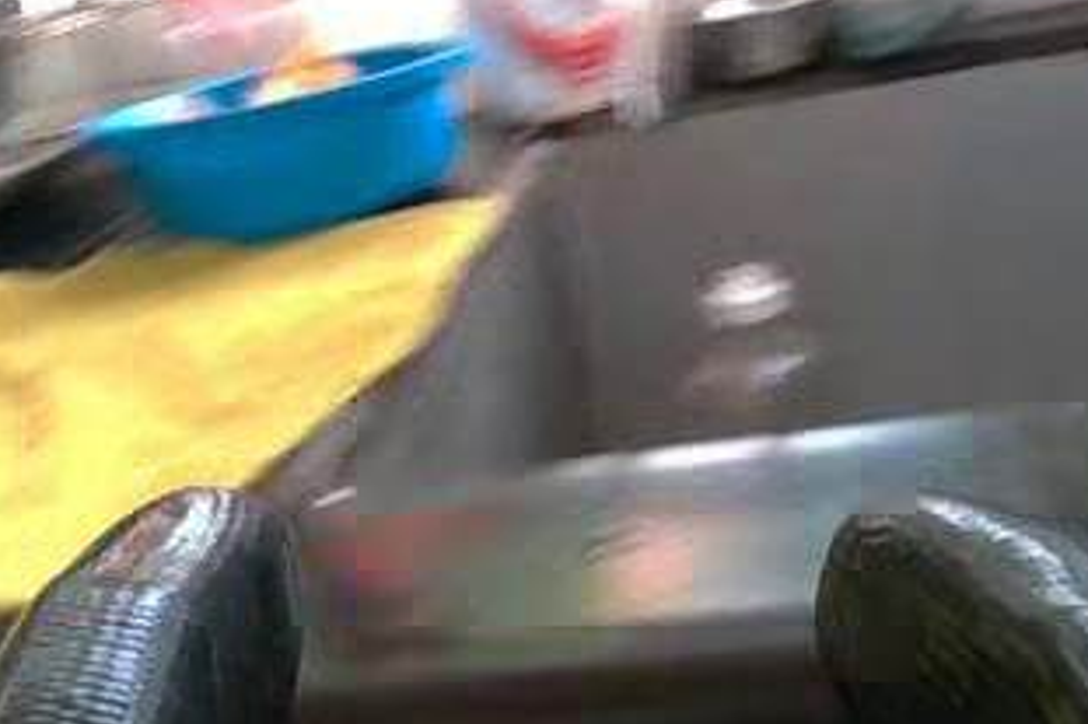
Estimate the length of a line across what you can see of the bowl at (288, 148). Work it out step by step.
Actual size: about 12.7 cm
Endpoints: (134, 187), (449, 108)
Apparent size = sqrt((449 - 134)^2 + (187 - 108)^2) = 325 px
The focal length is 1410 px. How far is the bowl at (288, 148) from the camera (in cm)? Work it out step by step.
Distance from the camera = focal length * actual size / apparent size = 1410 * 12.7 / 325 = 55.1 cm
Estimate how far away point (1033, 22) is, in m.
0.642
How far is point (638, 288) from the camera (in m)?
0.692
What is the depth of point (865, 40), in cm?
63.7
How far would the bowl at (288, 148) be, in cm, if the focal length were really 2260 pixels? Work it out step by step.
Distance from the camera = focal length * actual size / apparent size = 2260 * 12.7 / 325 = 88.3 cm
